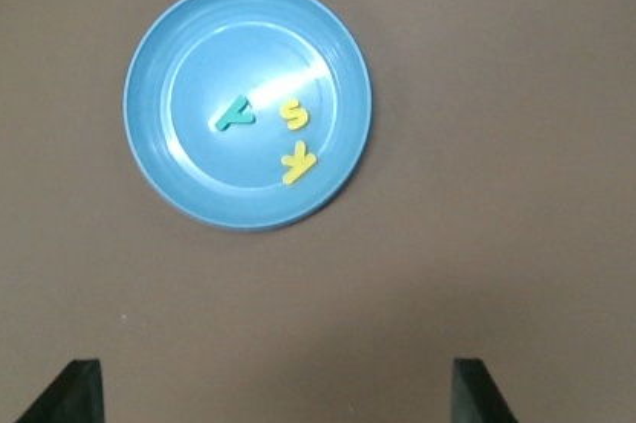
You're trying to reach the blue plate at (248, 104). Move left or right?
To center on the blue plate, the arm must translate left.
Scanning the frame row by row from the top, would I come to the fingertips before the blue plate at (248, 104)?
No.
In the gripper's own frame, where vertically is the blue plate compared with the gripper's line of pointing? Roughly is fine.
Aligning the fingers with the blue plate, as seen in the wrist camera, takes a vertical move of 7 centimeters up.
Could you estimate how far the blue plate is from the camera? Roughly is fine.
In camera coordinates, the blue plate has a depth of 49 centimeters.
